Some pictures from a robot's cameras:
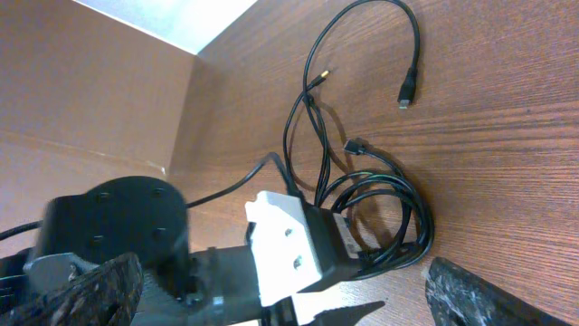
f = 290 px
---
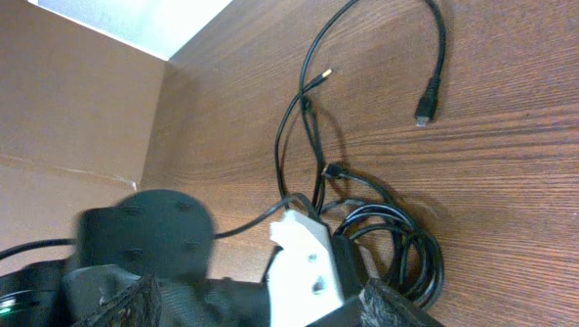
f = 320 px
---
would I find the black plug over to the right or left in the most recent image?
right
